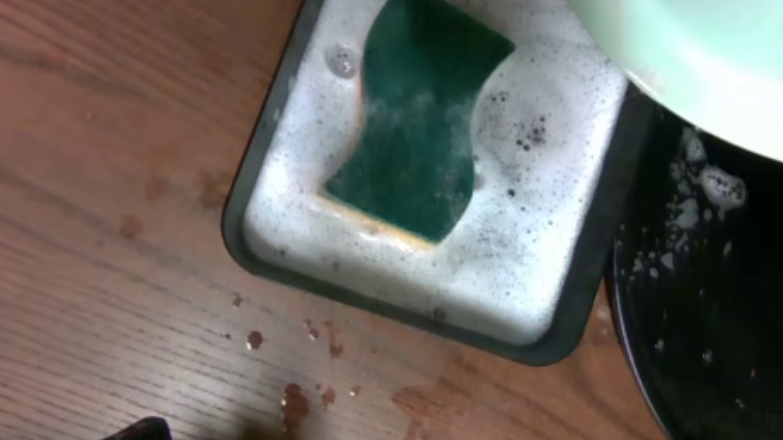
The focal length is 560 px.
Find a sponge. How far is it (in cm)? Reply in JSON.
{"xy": [418, 101], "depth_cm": 27.7}
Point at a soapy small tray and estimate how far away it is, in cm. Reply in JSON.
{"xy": [260, 239], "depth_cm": 28.2}
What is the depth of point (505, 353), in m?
0.293
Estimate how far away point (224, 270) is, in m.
0.291
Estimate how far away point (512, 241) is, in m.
0.307
